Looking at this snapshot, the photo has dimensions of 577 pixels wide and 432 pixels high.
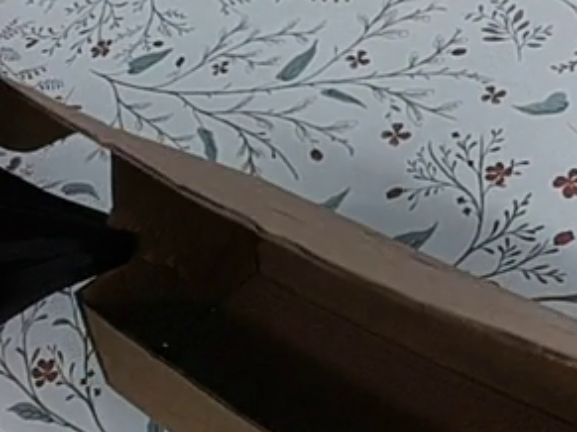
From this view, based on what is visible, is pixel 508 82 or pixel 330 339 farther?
pixel 508 82

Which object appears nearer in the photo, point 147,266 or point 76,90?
point 147,266

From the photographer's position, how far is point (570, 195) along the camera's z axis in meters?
0.288

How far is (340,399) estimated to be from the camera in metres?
0.263

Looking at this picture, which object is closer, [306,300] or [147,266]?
[147,266]

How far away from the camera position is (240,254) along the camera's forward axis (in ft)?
0.964

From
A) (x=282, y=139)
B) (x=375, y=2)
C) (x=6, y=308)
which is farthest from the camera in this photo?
(x=375, y=2)

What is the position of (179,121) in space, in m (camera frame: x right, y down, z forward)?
(-0.064, -0.055, 0.392)

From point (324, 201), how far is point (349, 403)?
107 mm

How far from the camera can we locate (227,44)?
0.418m

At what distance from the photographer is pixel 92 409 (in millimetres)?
304

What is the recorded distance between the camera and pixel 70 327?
33.5cm

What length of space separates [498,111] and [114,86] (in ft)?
0.812

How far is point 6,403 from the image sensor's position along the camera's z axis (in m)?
0.320

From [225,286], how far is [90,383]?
87mm

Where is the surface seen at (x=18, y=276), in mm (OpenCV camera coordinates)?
(-97, 23, 231)

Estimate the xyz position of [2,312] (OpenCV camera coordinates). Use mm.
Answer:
(-103, 36, 229)

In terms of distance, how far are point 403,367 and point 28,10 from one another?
1.450 ft

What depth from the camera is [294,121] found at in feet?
1.192

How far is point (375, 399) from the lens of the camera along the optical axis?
0.851 ft

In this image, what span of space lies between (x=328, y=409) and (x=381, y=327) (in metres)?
0.040

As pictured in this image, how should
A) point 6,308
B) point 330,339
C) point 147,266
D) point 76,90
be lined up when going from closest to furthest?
1. point 6,308
2. point 147,266
3. point 330,339
4. point 76,90

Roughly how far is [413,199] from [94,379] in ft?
0.579
